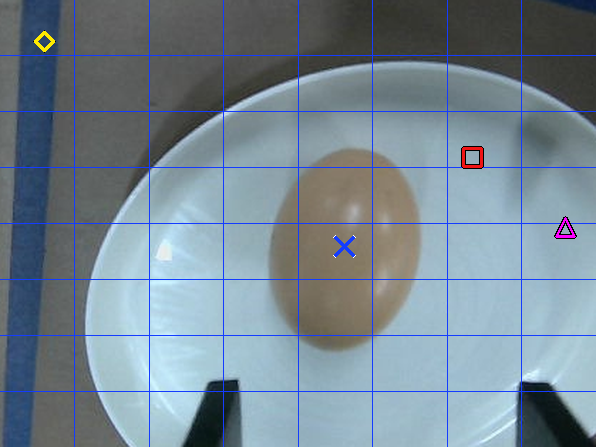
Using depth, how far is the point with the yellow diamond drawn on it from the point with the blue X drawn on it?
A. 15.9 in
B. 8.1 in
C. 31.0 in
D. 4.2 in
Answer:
D. 4.2 in
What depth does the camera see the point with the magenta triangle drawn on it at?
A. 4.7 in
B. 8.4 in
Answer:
B. 8.4 in
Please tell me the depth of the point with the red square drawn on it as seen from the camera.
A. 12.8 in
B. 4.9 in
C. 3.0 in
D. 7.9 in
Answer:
D. 7.9 in
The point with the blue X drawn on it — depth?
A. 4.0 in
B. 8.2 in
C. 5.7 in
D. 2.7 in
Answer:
B. 8.2 in
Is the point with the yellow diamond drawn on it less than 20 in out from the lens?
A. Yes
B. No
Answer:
A. Yes
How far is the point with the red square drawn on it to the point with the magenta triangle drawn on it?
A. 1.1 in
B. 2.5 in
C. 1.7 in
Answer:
C. 1.7 in
